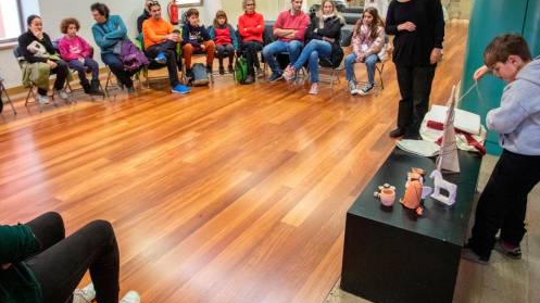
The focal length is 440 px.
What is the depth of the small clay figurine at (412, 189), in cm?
210.5
